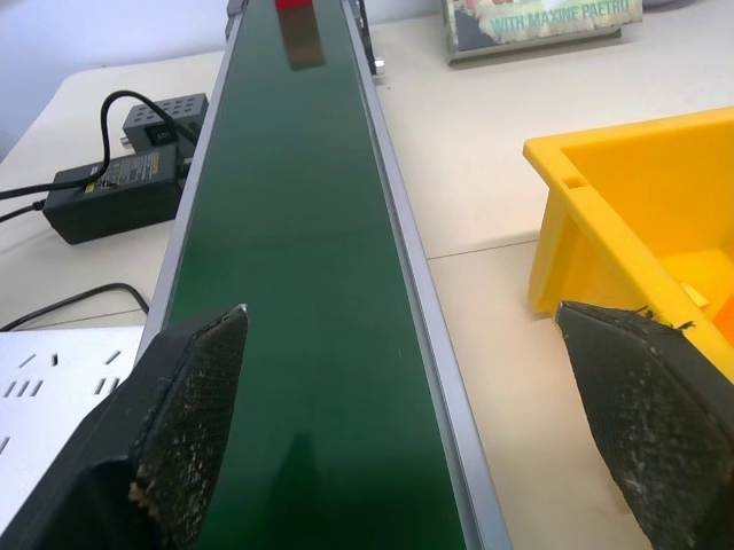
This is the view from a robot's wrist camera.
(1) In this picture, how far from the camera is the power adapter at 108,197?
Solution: About 292 mm.
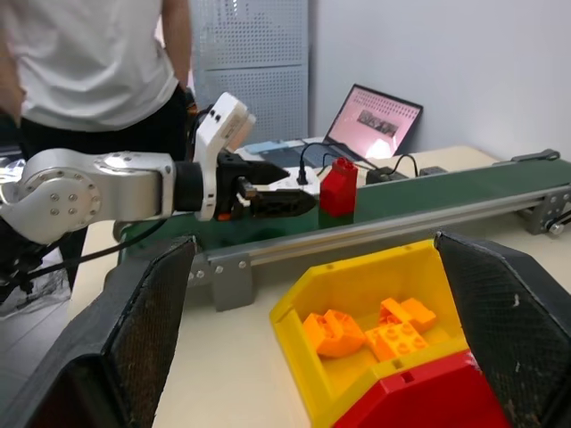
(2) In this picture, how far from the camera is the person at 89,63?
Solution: About 772 mm.
